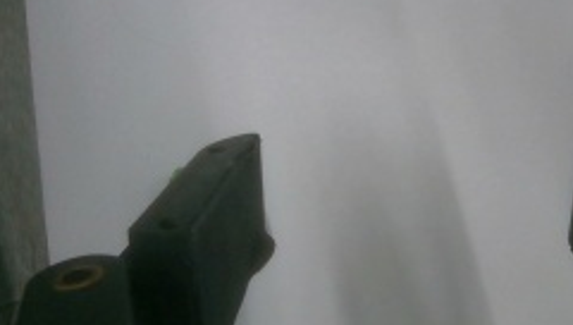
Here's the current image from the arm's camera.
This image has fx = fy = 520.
1. Estimate depth: the spot at pixel 127,276. (Unit: inches)
2.8 in
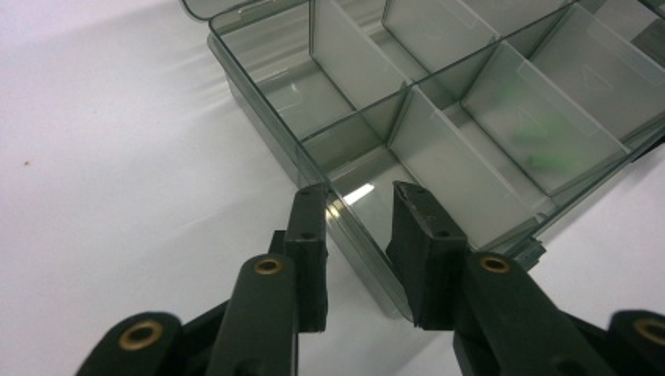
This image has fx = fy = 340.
2. Estimate depth: the spot at pixel 196,351. (Unit: inches)
2.4 in
